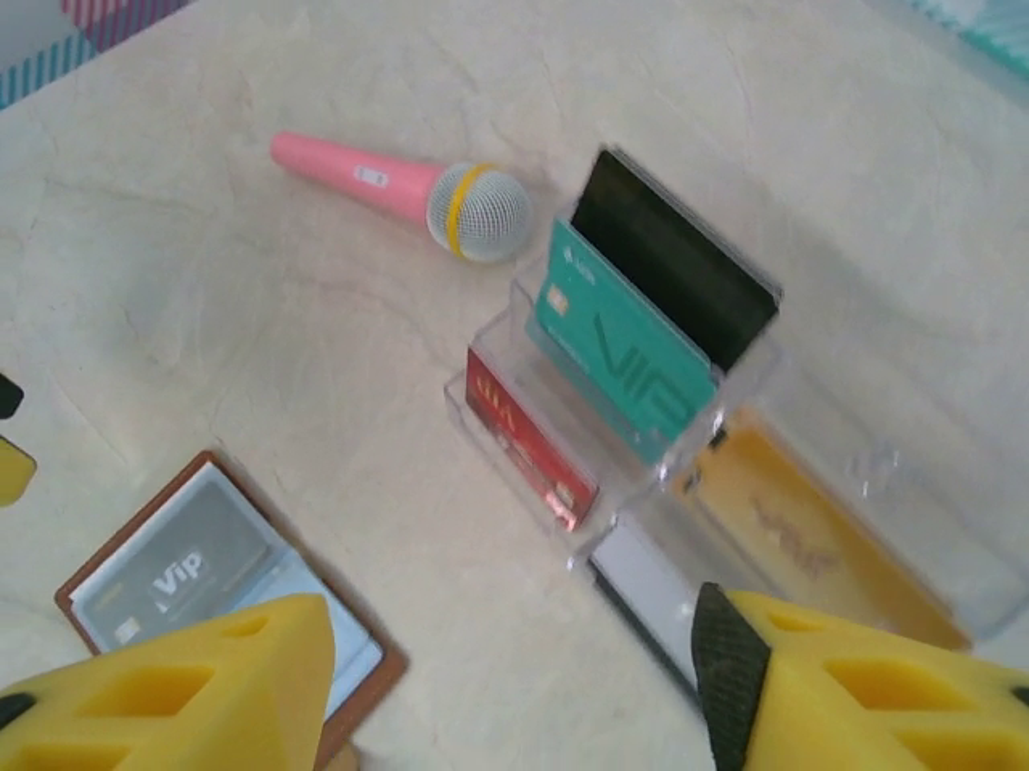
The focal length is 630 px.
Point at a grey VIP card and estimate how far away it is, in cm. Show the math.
Position in the image: (187, 562)
Edges: (99, 648), (249, 505)
Apparent span = sqrt((249 - 99)^2 + (648 - 505)^2) = 207 px
Actual span: about 9.4 cm
Depth = focal length * actual span / apparent span = 630 * 9.4 / 207 = 28.6 cm
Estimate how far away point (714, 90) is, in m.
0.384
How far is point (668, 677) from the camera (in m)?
0.265
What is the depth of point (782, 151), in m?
0.362
